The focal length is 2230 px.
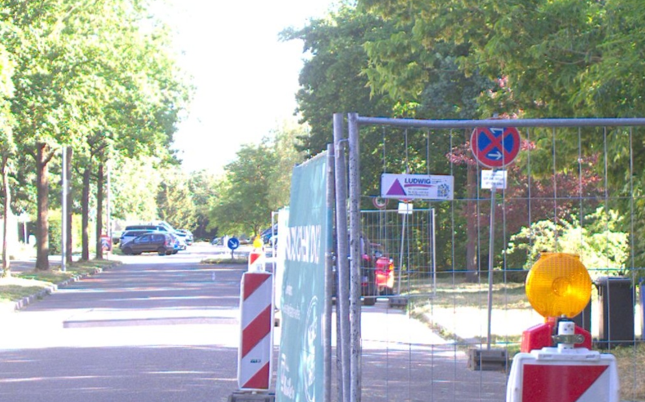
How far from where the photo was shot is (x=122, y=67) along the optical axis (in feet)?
216

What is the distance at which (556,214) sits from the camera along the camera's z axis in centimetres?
4471

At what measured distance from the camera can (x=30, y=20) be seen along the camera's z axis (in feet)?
148

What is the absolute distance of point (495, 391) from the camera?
22.0 m

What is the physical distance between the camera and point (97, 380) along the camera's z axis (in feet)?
74.8

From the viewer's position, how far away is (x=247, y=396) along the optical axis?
67.7 ft

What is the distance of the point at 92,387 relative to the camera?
21.9 m
